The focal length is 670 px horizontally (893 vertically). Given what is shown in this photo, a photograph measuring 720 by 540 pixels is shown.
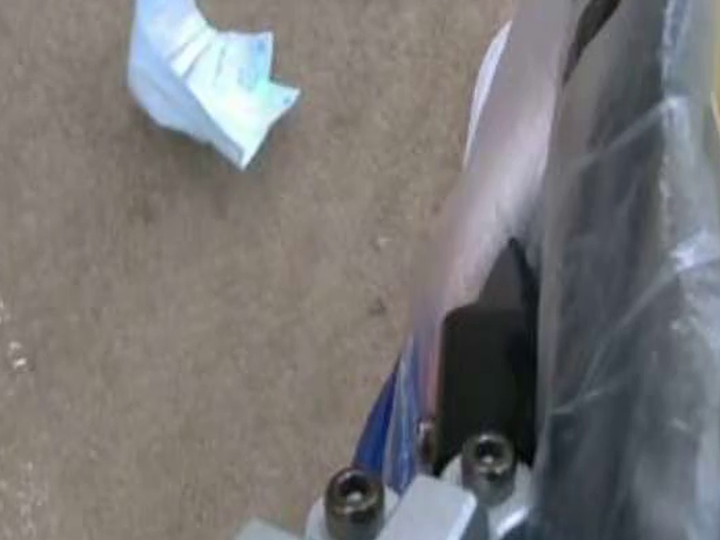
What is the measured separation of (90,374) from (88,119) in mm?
137

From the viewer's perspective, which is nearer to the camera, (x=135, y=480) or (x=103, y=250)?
(x=135, y=480)

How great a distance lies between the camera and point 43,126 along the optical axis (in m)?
0.492

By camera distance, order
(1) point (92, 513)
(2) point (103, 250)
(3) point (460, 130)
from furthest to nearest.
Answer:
1. (3) point (460, 130)
2. (2) point (103, 250)
3. (1) point (92, 513)

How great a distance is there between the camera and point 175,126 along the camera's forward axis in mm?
483

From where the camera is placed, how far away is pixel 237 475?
44.1 cm

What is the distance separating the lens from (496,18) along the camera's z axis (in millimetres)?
599

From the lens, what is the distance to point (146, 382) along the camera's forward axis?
0.450m

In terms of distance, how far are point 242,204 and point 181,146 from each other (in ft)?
0.174

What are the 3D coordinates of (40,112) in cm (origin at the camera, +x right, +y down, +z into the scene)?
(-21.0, -7.9, 49.4)

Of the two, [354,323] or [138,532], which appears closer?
[138,532]

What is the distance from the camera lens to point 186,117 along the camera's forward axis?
47.1 cm

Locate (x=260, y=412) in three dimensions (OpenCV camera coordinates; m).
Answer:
(-0.063, 0.071, 0.456)

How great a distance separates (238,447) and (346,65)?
9.56 inches

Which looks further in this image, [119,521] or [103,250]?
[103,250]

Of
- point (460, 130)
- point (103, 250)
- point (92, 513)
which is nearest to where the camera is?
point (92, 513)

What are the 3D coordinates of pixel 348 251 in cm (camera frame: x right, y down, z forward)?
(-0.6, -1.0, 50.2)

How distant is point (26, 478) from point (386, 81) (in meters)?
0.325

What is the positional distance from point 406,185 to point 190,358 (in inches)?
7.33

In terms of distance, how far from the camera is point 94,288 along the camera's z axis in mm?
463

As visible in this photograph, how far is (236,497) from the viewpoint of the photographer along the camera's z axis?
0.436 meters

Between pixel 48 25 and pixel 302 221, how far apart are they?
0.202 meters

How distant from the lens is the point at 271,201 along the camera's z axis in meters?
0.504
